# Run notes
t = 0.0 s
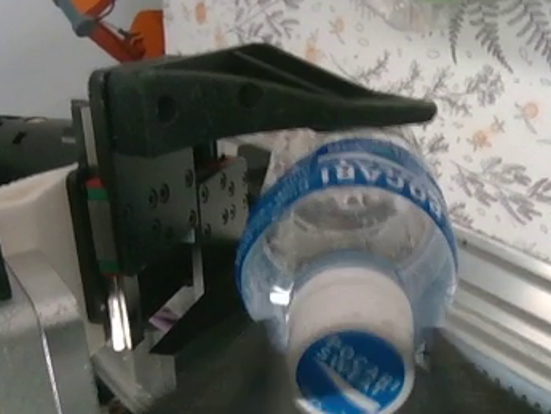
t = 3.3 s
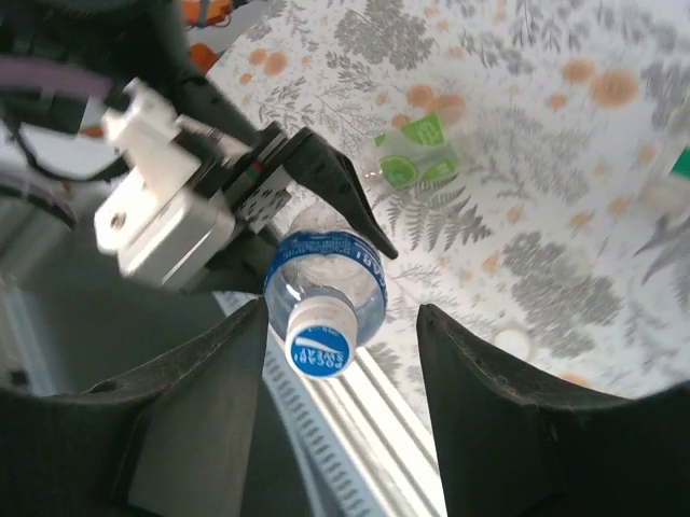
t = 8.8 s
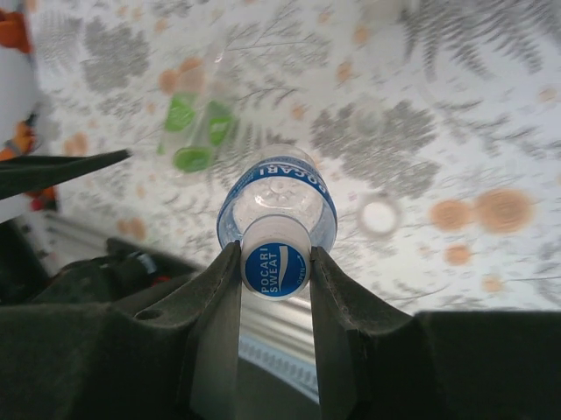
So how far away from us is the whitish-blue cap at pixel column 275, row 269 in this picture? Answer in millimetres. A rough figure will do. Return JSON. {"answer_mm": 136}
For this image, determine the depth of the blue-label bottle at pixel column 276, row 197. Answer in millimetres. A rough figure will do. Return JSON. {"answer_mm": 165}
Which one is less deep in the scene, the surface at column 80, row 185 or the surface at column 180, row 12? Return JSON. {"answer": "surface at column 180, row 12"}
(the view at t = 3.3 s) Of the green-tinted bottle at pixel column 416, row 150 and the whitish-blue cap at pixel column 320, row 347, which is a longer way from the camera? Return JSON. {"answer": "green-tinted bottle"}
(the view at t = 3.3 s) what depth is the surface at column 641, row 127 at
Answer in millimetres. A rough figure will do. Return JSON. {"answer_mm": 417}
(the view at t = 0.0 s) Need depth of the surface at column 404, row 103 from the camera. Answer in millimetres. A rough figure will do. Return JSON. {"answer_mm": 232}
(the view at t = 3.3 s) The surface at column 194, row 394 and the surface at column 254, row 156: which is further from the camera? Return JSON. {"answer": "surface at column 254, row 156"}
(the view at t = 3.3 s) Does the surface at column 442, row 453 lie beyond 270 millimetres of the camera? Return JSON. {"answer": false}
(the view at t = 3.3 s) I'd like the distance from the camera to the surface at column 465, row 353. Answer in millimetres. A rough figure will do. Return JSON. {"answer_mm": 96}
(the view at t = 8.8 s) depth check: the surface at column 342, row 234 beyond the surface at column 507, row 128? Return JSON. {"answer": true}
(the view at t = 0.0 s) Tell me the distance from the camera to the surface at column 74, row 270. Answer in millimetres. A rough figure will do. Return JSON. {"answer_mm": 190}
